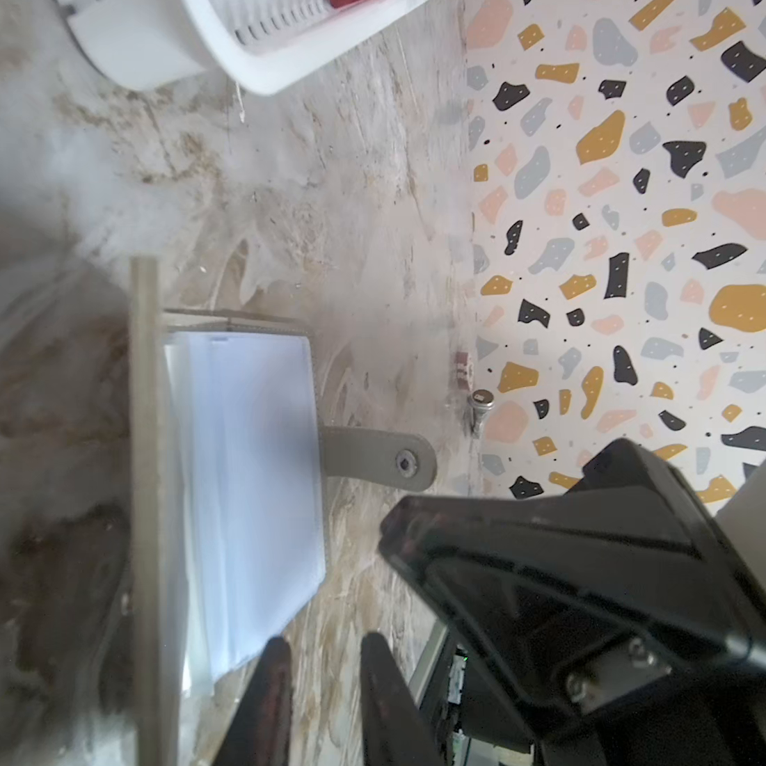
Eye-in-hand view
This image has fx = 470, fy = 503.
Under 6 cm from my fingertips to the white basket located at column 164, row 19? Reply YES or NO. NO
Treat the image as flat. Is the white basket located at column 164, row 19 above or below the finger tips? above
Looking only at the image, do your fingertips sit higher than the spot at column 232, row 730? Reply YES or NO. YES
